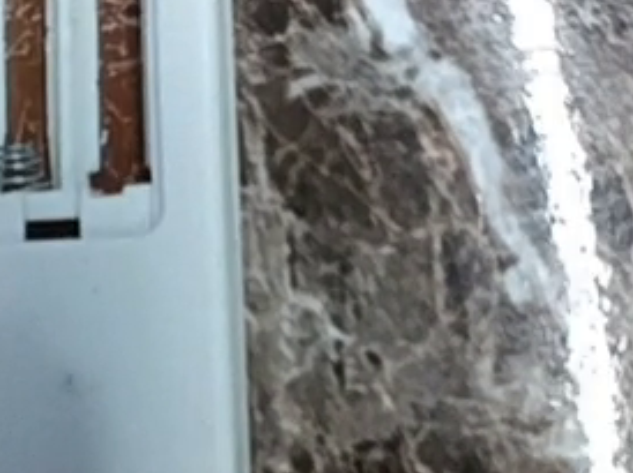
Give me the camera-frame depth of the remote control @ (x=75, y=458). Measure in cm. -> 7.3 centimetres
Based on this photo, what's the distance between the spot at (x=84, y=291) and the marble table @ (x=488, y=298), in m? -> 0.048 metres
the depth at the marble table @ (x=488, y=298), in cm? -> 9.4 centimetres
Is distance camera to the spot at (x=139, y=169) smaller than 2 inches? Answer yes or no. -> No
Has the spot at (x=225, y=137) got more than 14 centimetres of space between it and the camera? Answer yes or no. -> No
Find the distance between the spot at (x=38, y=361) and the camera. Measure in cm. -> 7.3 centimetres
